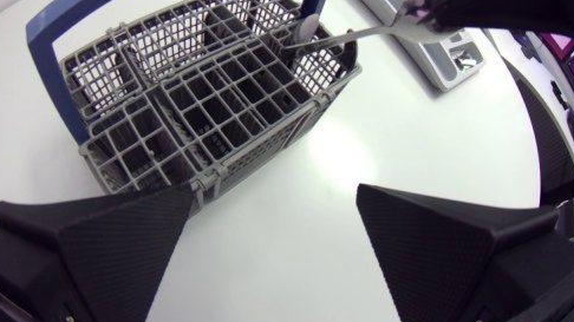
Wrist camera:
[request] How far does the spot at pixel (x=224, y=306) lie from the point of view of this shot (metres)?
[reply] 0.232 metres
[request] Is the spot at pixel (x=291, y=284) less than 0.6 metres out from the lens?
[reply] Yes
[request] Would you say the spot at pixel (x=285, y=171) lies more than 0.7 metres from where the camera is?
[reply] No
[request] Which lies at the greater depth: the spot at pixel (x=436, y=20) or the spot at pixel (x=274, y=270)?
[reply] The spot at pixel (x=274, y=270)
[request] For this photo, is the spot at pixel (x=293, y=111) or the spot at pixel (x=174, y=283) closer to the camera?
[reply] The spot at pixel (x=293, y=111)
